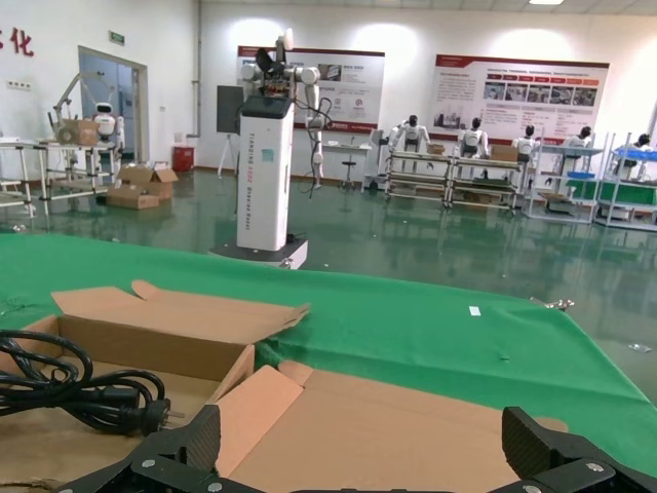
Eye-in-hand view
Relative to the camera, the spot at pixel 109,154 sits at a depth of seventeen feet.
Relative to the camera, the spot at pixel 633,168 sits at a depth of seventeen feet.
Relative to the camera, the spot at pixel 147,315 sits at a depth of two feet.
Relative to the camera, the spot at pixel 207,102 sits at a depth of twenty-two feet.
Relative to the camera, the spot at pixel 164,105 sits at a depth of twenty-one feet.
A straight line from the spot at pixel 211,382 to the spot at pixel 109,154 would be eighteen feet long.
